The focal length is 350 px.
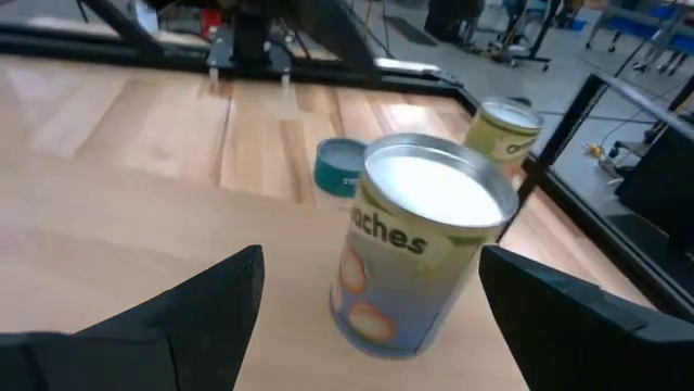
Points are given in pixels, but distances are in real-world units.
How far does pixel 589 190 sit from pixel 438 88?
1971mm

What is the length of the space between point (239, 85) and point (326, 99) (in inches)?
5.23

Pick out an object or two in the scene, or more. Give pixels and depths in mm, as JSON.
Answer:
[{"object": "teal tin", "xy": [342, 164], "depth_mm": 361}]

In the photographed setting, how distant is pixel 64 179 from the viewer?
24.8 cm

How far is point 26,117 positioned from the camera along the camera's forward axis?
0.370m

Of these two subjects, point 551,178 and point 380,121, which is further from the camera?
point 380,121

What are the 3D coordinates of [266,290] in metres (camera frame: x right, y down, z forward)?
(-0.047, 0.055, 0.209)

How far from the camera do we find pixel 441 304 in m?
0.165

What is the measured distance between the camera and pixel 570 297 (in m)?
0.071

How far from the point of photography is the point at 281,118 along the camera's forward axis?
46.5cm

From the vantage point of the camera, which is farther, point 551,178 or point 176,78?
point 176,78

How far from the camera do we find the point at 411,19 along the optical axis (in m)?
4.733

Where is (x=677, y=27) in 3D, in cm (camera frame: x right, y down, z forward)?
(382.1, -194.7, 401.0)

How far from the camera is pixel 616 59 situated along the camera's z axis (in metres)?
4.830

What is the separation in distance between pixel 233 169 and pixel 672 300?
426 mm

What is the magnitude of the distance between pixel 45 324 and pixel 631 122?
398.2cm

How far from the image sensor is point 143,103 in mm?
435

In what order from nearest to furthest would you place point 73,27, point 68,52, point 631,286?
1. point 631,286
2. point 68,52
3. point 73,27
